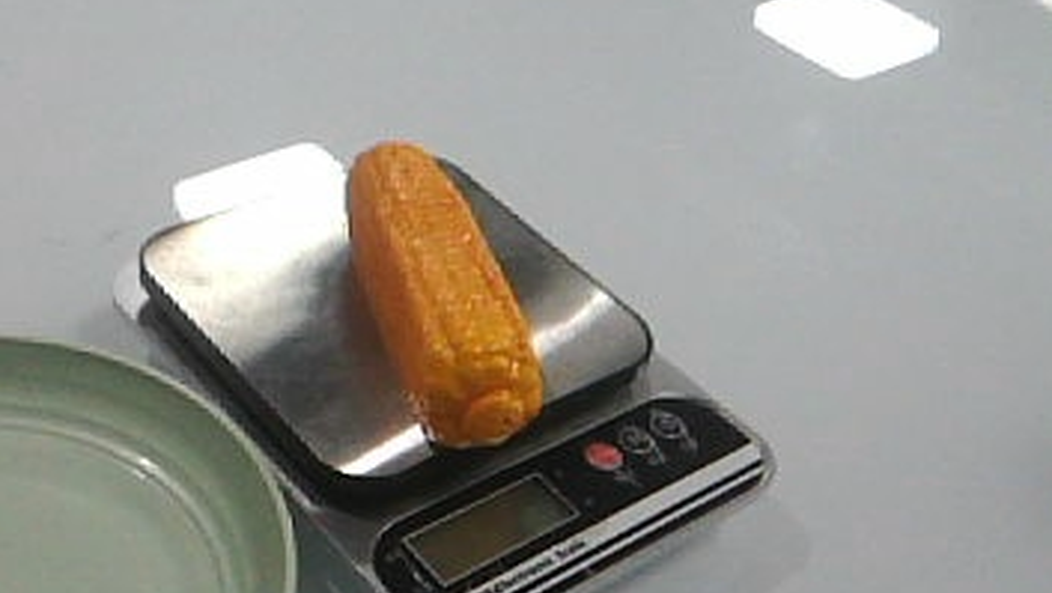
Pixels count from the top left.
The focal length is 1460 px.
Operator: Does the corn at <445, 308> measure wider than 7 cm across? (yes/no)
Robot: No.
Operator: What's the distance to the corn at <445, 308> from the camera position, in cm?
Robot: Approx. 43.0 cm.
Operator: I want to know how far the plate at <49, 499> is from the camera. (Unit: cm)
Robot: Approx. 45.5 cm.
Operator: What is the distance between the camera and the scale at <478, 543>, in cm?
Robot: Approx. 43.5 cm.
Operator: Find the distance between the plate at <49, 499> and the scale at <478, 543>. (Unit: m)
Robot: Approx. 0.135 m.
